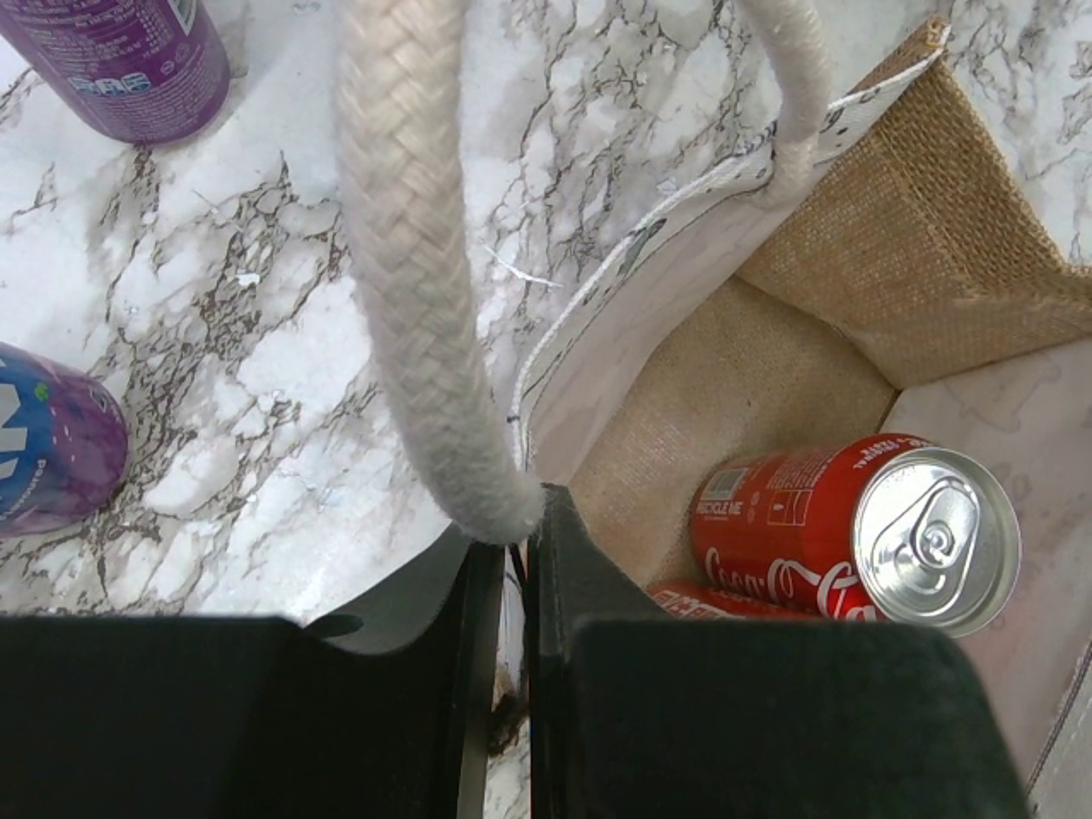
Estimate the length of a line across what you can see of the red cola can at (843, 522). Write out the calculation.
Physical size ~ 11.8 cm
Edges: (695, 501), (1019, 548)
Size in the image = sqrt((1019 - 695)**2 + (548 - 501)**2) = 327 px
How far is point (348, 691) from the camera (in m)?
0.044
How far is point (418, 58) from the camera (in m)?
0.052
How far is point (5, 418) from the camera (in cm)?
18.3
